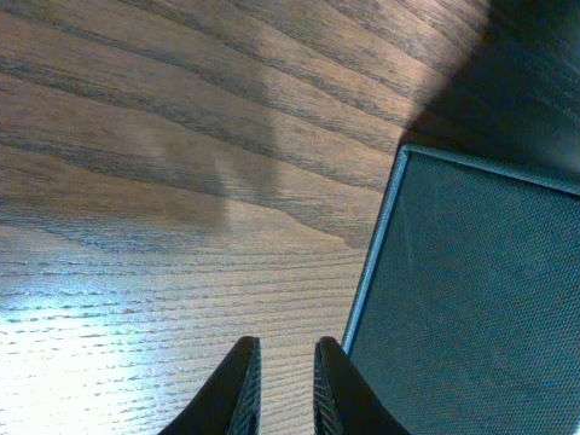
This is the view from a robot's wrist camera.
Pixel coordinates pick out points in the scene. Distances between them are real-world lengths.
Operator: Distance, the point at <554, 404> to the point at <396, 207>? Answer in a sentence.
Robot: The real-world distance between the point at <554, 404> and the point at <396, 207> is approximately 7.6 centimeters.
Operator: Depth of the point at <483, 196> from the viewer? Answer in a sentence.
Robot: The point at <483, 196> has a depth from the camera of 11.8 centimeters.
Operator: The point at <370, 56> and the point at <554, 404>: which of them is farther from the lens? Answer in a sentence.
Robot: Of the two, the point at <370, 56> and the point at <554, 404>, the farther is the point at <370, 56>.
Operator: How far does the camera sit from the point at <59, 148>? Answer in a sentence.
Robot: The camera sees the point at <59, 148> at a depth of 8.8 centimeters.
Operator: Work out how far the point at <154, 140> is from the point at <370, 56>. Answer in a sentence.
Robot: Measured point to point, the point at <154, 140> and the point at <370, 56> are 7.2 centimeters apart.
Operator: What's the distance to the point at <154, 140> from the camera position? Answer in a sentence.
Robot: The distance between the lens and the point at <154, 140> is 9.8 centimeters.
